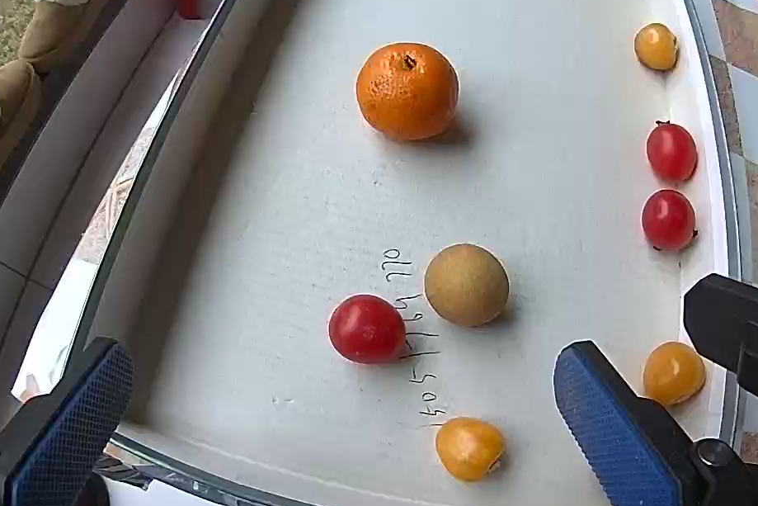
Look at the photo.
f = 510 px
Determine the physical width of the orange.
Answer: 3.7 cm
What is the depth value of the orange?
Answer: 17.1 cm
